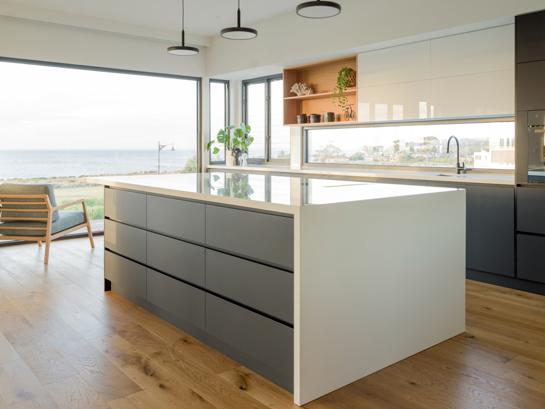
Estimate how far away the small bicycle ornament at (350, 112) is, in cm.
535.5
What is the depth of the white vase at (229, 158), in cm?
697.3
